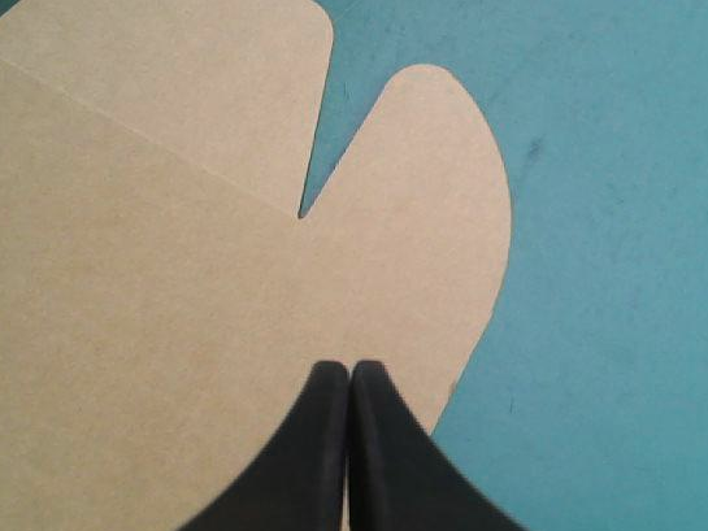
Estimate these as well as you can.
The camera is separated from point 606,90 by 31.1 centimetres.
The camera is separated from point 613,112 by 31.0 centimetres.
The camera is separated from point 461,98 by 30.8 centimetres.
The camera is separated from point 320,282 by 30.0 centimetres.
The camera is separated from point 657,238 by 30.6 centimetres.
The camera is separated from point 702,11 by 31.4 centimetres.
